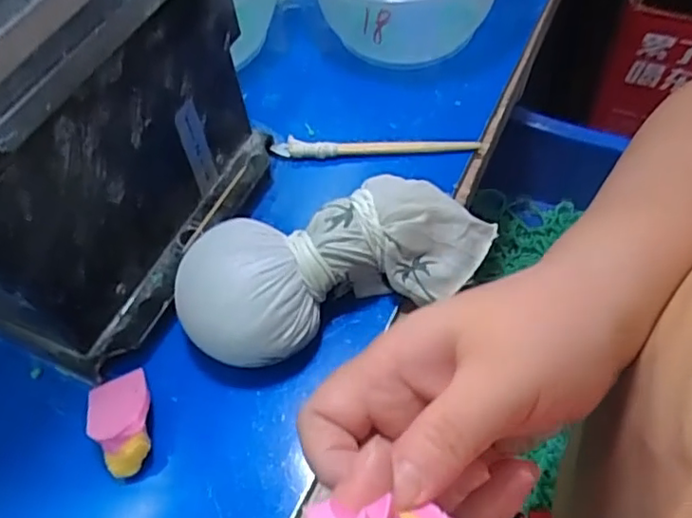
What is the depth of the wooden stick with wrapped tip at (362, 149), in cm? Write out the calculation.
Edge pixels: (269, 148), (481, 148)
True size ≈ 11.8 cm
Size in pixels = 481 - 269 = 212 px
Focal length ≈ 620 px
Depth = focal length × true size / size in pixels = 620 × 11.8 / 212 = 34.5 cm
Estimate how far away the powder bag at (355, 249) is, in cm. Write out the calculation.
Edge pixels: (192, 345), (496, 227)
True size ≈ 14.8 cm
Size in pixels = √((496 - 192)² + (345 - 227)²) = 326 px
Depth = focal length × true size / size in pixels = 620 × 14.8 / 326 = 28.1 cm
